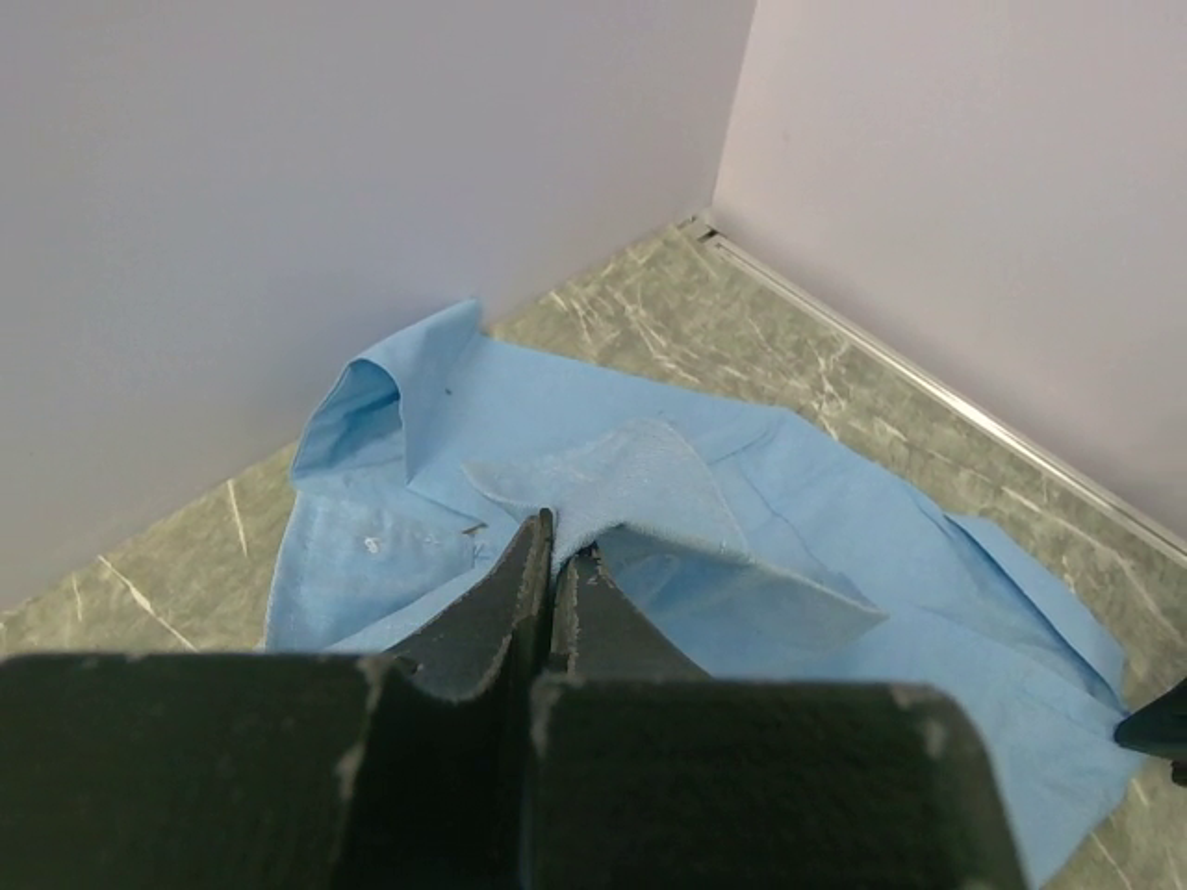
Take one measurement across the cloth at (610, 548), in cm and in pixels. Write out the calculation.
Real size ≈ 55.8 cm
Opposite edges: (297, 453), (1120, 703)
Apparent size = √((1120 − 297)² + (703 − 453)²) = 860 px
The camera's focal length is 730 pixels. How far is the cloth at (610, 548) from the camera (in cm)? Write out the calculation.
Depth = focal length × real size ÷ apparent size = 730 × 55.8 ÷ 860 = 47.4 cm
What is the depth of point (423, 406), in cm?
52.5
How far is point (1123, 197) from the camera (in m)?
0.492
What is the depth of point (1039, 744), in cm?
44.4
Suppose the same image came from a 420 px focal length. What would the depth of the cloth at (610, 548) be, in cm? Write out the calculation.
Depth = focal length × real size ÷ apparent size = 420 × 55.8 ÷ 860 = 27.3 cm
